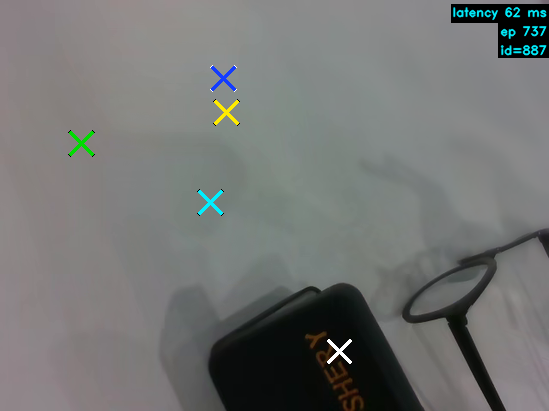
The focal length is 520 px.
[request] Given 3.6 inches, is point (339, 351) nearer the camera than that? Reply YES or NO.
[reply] NO
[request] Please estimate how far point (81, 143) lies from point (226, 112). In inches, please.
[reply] 3.5
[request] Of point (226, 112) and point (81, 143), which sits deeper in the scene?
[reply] point (226, 112)
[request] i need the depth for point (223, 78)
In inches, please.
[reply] 11.9
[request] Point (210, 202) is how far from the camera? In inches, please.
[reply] 10.4
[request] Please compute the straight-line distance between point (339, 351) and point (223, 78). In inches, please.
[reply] 7.0
